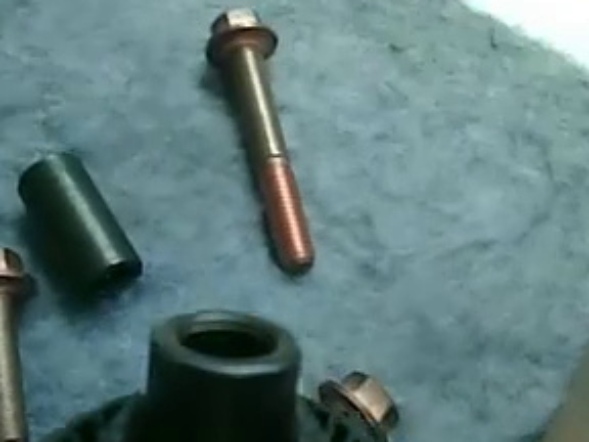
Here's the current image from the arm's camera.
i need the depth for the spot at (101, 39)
~26.1 cm
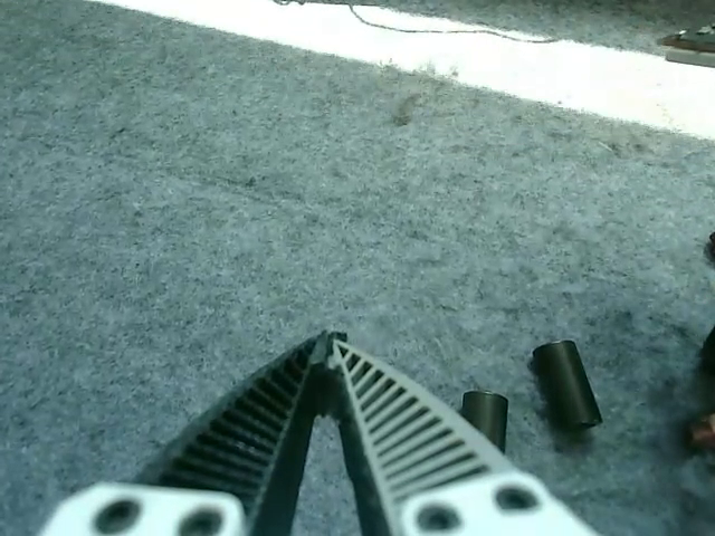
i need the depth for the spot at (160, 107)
~30.0 cm
